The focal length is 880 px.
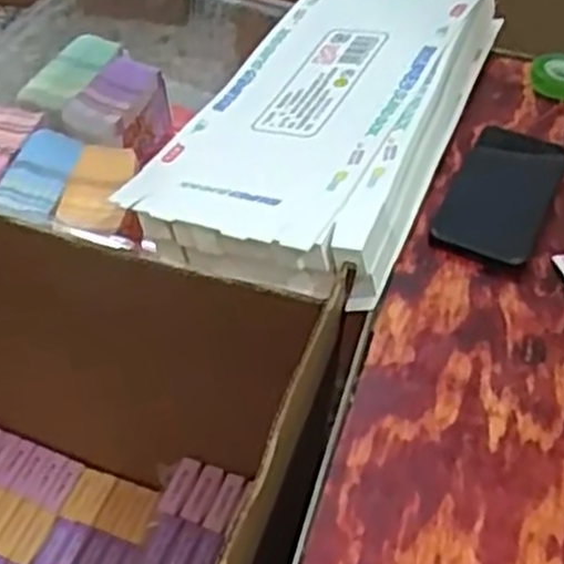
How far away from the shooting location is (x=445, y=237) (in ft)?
2.286

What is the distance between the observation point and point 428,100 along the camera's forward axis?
2.463ft

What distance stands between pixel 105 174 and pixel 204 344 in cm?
22.0

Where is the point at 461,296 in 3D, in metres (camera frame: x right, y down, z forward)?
(0.133, 0.010, 0.664)

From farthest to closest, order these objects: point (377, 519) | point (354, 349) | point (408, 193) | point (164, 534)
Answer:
point (164, 534), point (408, 193), point (354, 349), point (377, 519)

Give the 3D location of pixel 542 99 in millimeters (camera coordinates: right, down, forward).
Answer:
(248, -175, 846)

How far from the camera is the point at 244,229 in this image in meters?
0.648

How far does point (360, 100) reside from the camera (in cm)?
76.4

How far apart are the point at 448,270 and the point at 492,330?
2.46 inches

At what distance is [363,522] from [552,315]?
0.225 metres

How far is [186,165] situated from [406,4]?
0.939 feet

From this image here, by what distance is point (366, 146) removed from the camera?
703 millimetres

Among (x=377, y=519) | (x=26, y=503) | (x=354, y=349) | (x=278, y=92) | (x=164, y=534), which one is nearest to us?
(x=377, y=519)

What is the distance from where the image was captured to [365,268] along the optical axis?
2.081ft

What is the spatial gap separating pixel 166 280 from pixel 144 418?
287 millimetres

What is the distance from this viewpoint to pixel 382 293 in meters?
0.654

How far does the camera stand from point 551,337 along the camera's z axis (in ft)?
2.105

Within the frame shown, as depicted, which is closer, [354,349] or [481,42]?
[354,349]

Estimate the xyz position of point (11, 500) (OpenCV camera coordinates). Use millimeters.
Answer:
(-307, 247, 1006)

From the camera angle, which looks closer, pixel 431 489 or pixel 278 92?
pixel 431 489

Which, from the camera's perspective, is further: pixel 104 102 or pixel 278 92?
pixel 104 102

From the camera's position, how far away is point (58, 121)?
88.2 centimetres

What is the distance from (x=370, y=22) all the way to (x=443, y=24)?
7.0 centimetres
